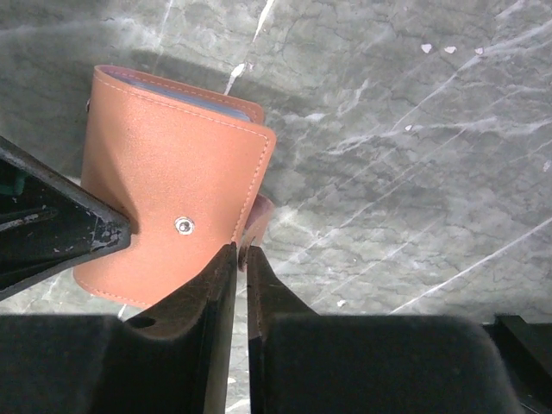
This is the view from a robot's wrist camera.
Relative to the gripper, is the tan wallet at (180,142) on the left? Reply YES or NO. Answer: YES.
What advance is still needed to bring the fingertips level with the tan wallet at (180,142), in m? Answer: 0.033 meters more.
